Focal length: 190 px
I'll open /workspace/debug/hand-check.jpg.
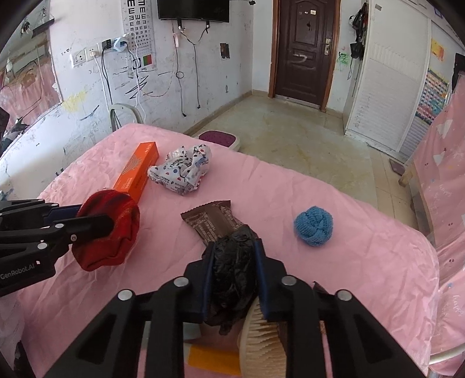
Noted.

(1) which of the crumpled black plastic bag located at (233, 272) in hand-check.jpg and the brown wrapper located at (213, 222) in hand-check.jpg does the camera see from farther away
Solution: The brown wrapper.
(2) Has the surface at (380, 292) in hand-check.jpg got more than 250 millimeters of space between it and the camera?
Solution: No.
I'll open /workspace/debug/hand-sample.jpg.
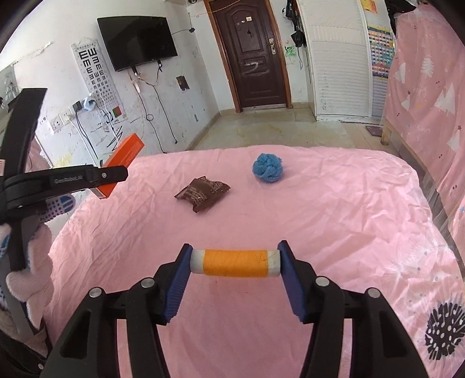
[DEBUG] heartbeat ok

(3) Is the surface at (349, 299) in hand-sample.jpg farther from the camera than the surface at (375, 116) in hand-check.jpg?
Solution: No.
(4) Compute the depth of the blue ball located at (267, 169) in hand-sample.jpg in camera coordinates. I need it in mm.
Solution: Roughly 201 millimeters.
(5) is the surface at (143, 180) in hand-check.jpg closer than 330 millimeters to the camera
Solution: Yes.
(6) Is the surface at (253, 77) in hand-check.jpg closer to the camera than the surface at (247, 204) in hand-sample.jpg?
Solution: No.
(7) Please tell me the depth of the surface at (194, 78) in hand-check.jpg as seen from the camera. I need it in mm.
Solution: Roughly 1434 millimeters.
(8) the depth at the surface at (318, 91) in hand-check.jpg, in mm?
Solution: Roughly 2183 millimeters.
